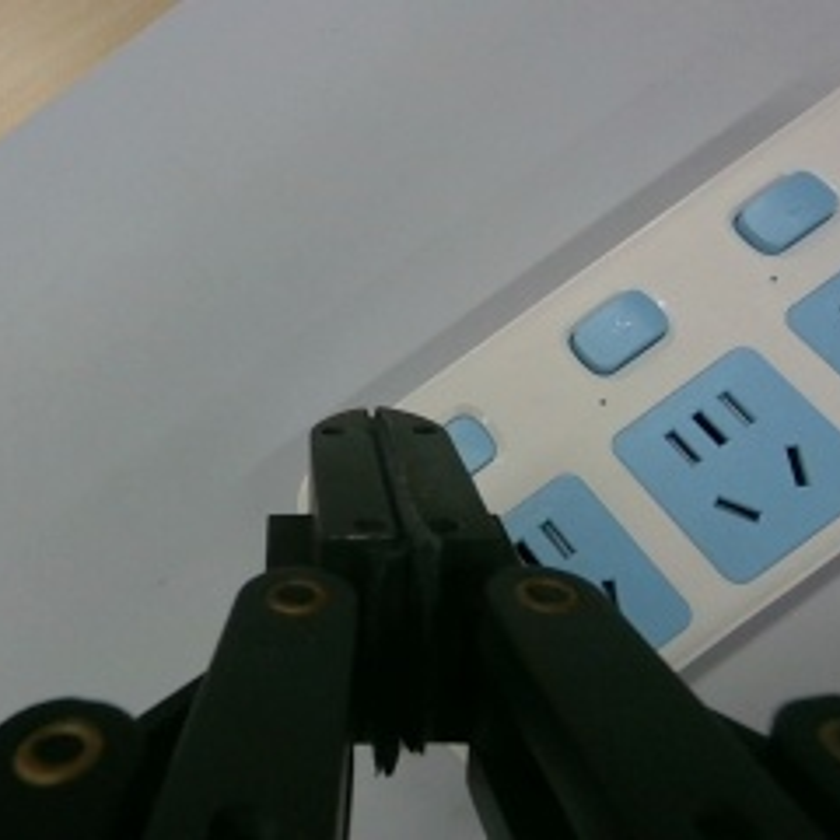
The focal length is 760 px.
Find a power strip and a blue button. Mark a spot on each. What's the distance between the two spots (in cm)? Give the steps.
Power strip: at (736, 393), depth ≈ 14.4 cm
Blue button: at (792, 204), depth ≈ 15.2 cm
Offset in the image plane ≈ 4.1 cm
Depth offset = 15.2 − 14.4 = 0.8 cm
Straight-line distance = √(offset in the image plane² + depth offset²) = √(4.1² + 0.8²) = 4.2 cm
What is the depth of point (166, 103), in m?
0.235
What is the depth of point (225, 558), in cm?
18.6
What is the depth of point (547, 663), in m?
0.063
